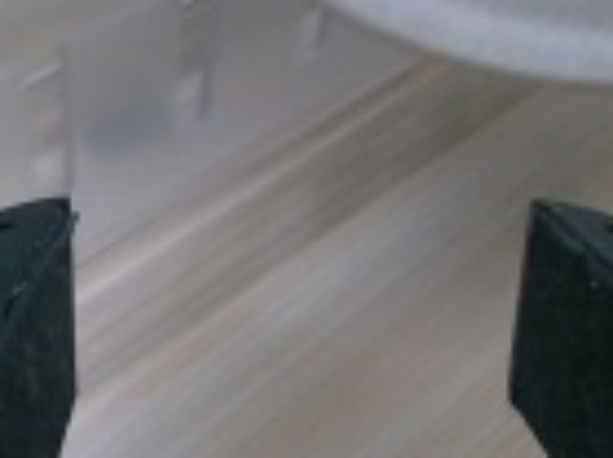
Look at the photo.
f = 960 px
How long would a straight line from the spot at pixel [138, 6] to the spot at pixel [280, 226] be in cm? Reply in plain English.
Answer: Just about 7.7 centimetres.
How far back from the lens is the spot at pixel [412, 433] in cm? Reply in plain English.
Answer: Maybe 21.4 centimetres.
Does the spot at pixel [138, 6] or the spot at pixel [178, 204] sit farther from the camera? Reply in plain English.
Answer: The spot at pixel [178, 204] is deeper.
The spot at pixel [81, 358] or the spot at pixel [381, 59]: which one is farther away from the camera? Reply in plain English.
Answer: The spot at pixel [381, 59] is further away.
Estimate how far from the lens the spot at pixel [575, 151] is. (in cm) Reply in plain English.
Answer: About 27.8 centimetres from the camera.
For this image, determine the depth of the spot at pixel [280, 226]. (in cm) Reply in plain English.
Answer: Looks like 24.9 centimetres.
Please estimate how far the spot at pixel [381, 59] lies from the spot at pixel [178, 204]. (in cm) Reply in plain English.
Answer: About 7.6 centimetres.
